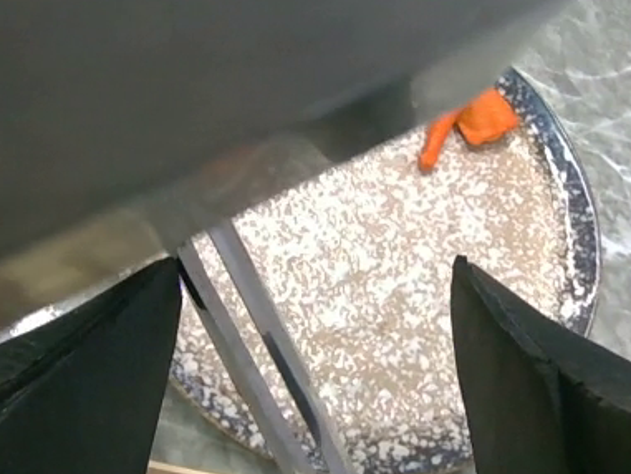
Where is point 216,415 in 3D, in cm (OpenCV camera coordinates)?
(-4.6, 8.2, 31.1)

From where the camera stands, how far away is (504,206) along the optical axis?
38.2 centimetres

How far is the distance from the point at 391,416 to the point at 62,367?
26.8cm

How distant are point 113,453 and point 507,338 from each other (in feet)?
0.214

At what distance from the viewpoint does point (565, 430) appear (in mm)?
73

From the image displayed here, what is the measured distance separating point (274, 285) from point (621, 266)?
213mm

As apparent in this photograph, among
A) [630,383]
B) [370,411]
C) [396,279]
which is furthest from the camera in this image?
[396,279]

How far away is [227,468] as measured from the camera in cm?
32.6

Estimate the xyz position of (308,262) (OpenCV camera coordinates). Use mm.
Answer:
(-3, 13, 355)

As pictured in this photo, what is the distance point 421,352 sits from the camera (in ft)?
1.145

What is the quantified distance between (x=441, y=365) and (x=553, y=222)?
0.364ft

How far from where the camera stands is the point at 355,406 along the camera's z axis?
1.098 feet

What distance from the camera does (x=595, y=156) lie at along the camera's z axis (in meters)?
0.414

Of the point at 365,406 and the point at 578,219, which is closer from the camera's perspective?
the point at 365,406

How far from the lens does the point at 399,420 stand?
335 mm

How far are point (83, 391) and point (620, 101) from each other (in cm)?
42.7

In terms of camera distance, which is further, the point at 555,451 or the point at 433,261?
the point at 433,261

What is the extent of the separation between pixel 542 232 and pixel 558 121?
0.072 metres

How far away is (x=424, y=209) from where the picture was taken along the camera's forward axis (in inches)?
14.73

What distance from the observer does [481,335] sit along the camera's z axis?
113 millimetres

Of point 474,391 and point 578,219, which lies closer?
point 474,391

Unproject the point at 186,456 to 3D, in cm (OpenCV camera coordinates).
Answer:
(-6.2, 10.5, 32.5)

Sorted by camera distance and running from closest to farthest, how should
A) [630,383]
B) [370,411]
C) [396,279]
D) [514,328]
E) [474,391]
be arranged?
1. [630,383]
2. [514,328]
3. [474,391]
4. [370,411]
5. [396,279]
